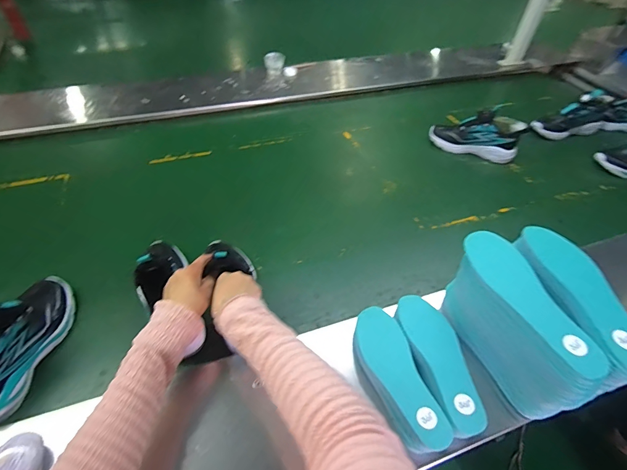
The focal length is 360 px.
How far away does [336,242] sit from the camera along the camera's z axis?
0.772m

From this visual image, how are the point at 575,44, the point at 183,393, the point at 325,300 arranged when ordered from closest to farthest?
1. the point at 183,393
2. the point at 325,300
3. the point at 575,44

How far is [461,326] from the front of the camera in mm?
601

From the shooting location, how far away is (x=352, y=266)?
72.8cm

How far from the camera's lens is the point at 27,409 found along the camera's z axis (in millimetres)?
514

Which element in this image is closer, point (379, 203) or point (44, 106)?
point (379, 203)

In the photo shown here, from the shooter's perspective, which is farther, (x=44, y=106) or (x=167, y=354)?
(x=44, y=106)

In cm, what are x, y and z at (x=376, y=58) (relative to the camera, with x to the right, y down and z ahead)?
(24.7, -68.6, 138.8)

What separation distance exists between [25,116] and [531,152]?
147.2 cm

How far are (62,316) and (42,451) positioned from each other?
214 millimetres

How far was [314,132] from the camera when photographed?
3.488 feet

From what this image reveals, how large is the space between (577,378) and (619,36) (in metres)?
2.253

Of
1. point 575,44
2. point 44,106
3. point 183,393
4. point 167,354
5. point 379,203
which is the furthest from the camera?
point 575,44

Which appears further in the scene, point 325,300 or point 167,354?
point 325,300

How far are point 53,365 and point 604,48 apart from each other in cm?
203.1

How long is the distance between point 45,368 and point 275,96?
95.1cm

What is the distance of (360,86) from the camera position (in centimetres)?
127.5

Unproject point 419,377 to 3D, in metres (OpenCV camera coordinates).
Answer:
(0.159, 0.213, 0.532)

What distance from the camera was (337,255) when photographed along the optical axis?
0.748 meters

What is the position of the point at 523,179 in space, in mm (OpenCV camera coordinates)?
(562, -148, 958)

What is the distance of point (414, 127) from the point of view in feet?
3.526

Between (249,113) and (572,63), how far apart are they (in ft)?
4.312

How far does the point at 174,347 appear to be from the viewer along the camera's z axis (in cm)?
47.1
